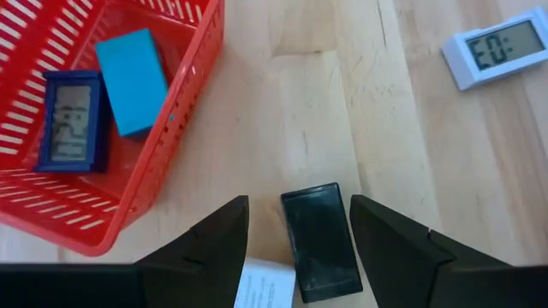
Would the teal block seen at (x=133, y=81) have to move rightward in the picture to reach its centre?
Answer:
yes
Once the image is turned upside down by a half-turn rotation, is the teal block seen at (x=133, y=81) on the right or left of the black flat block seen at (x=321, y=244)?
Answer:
right
